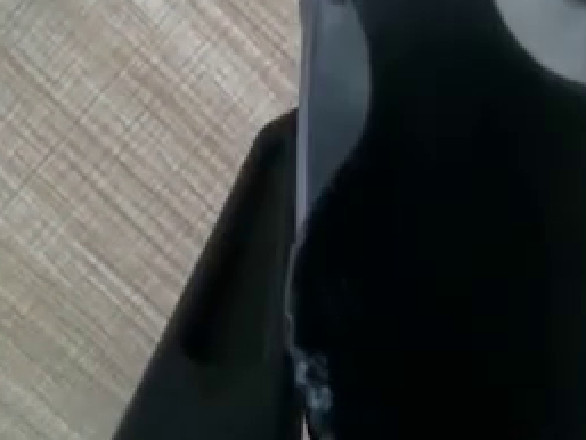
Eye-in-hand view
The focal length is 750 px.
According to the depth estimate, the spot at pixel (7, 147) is 193 millimeters from the camera.
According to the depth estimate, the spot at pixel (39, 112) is 191 millimeters from the camera.
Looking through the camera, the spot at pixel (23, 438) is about 207 millimeters away.
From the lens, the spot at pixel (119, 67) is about 186 millimeters away.
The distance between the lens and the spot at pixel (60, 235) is 196 millimeters.
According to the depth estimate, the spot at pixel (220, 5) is 180 millimeters from the camera.
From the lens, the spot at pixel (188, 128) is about 186 millimeters away.
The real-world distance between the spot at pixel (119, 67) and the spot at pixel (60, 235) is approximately 46 millimeters.
